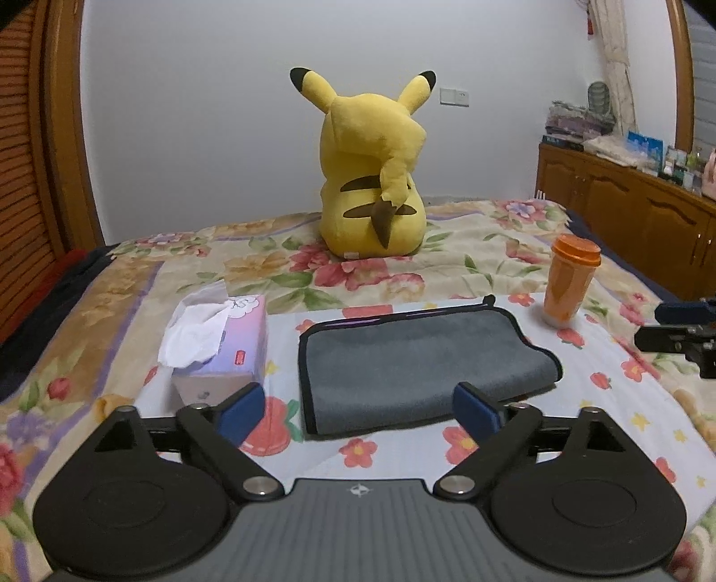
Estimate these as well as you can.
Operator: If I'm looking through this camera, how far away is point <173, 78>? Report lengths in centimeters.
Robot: ~112 cm
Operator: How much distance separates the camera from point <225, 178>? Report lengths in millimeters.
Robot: ~1466 mm
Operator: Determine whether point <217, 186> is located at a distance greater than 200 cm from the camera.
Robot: no
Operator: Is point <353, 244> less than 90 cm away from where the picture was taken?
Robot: yes
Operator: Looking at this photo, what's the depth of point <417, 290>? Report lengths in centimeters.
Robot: ~60 cm
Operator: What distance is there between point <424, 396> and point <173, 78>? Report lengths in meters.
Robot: ~1.74 m
